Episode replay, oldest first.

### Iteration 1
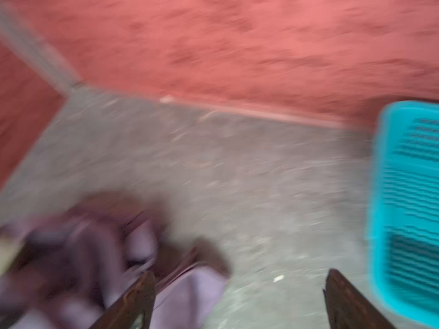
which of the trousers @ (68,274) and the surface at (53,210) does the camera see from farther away surface at (53,210)
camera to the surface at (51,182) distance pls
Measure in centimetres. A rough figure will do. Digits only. 53
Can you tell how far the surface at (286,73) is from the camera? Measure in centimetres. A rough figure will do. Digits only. 37

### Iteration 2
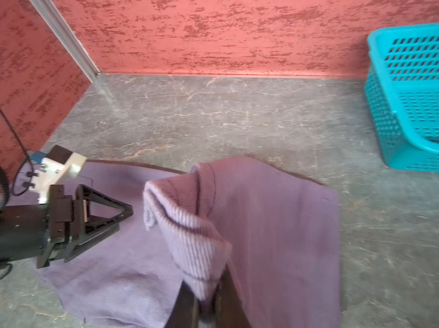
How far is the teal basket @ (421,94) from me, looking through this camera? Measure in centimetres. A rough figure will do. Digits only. 41
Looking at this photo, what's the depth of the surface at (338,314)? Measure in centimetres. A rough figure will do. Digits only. 26
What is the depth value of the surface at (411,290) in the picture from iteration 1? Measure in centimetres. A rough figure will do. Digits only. 28

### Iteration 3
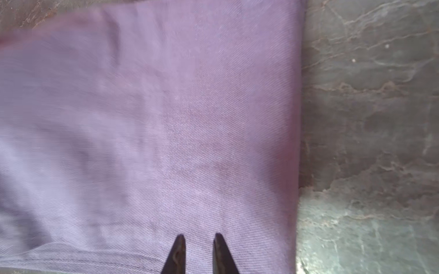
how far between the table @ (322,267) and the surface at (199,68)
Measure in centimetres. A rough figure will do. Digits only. 17

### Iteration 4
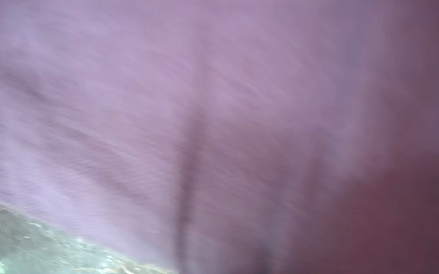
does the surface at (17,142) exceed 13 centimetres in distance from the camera No
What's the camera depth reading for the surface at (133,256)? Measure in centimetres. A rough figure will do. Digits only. 11
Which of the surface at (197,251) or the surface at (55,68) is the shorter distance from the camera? surface at (55,68)
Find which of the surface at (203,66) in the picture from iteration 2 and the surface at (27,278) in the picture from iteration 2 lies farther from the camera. surface at (203,66) in the picture from iteration 2
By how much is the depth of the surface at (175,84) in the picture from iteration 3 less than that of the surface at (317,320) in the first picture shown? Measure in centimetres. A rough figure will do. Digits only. 13
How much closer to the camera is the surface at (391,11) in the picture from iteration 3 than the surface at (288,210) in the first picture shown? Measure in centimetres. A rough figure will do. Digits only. 23
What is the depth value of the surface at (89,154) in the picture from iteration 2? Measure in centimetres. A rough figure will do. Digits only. 45
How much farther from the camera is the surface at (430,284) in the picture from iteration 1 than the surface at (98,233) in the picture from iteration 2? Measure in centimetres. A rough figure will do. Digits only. 4
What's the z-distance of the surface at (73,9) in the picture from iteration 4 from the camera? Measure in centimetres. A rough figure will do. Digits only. 7
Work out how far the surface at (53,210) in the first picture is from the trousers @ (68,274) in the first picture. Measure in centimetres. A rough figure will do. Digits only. 20
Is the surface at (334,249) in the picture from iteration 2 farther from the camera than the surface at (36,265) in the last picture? Yes
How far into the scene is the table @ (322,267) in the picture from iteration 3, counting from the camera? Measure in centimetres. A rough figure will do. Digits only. 15
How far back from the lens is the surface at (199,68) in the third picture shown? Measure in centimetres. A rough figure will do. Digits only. 16
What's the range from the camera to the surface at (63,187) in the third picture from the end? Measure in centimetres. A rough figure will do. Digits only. 22
